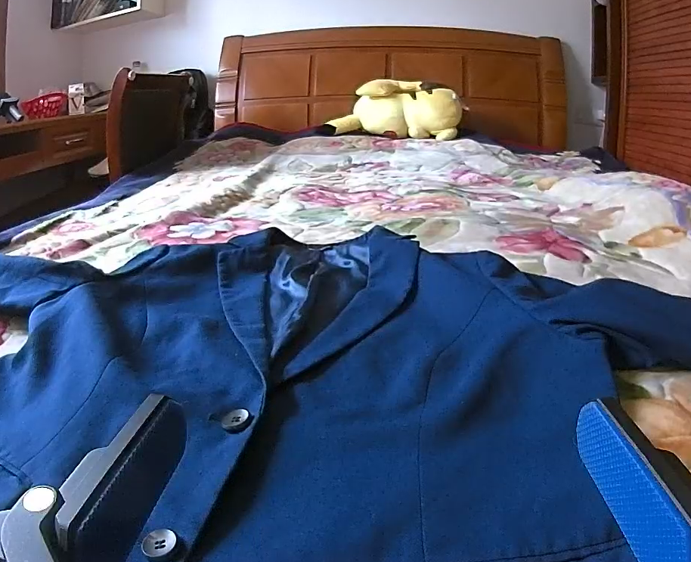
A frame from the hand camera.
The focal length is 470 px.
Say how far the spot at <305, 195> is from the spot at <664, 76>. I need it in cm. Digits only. 106.4
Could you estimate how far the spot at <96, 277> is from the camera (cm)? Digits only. 42.6
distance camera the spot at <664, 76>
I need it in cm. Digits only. 104.5
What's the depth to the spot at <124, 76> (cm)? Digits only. 115.5
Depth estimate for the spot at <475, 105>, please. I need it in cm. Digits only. 171.5
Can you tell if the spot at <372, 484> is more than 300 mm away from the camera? no
